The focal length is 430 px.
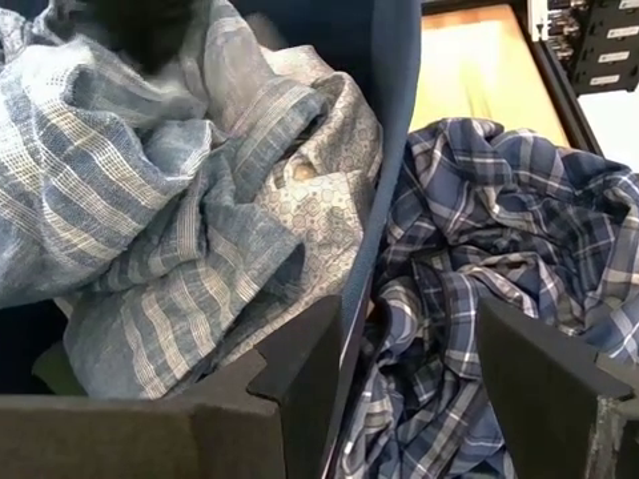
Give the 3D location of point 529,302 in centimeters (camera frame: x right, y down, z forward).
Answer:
(10.4, 3.2, 20.6)

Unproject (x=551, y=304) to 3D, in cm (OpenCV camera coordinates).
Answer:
(11.7, 3.2, 20.6)

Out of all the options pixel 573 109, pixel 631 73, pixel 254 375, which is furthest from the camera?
pixel 631 73

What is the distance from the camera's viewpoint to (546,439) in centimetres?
6.7

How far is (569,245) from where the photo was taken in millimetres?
221

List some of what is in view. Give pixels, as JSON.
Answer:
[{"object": "bin wall", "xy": [393, 135]}]

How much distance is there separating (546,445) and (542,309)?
15.6 centimetres

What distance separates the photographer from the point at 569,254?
0.723 feet

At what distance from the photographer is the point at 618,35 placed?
66.1 cm

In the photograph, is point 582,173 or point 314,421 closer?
point 314,421

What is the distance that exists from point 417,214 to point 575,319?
0.102 m

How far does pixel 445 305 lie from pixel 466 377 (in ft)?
0.137

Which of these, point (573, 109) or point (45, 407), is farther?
point (573, 109)

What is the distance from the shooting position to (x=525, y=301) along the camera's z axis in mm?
206

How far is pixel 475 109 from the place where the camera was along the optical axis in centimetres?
48.3

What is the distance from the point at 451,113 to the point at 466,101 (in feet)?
0.089

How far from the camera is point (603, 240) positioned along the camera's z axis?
0.203 m

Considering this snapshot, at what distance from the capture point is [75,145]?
0.160 m
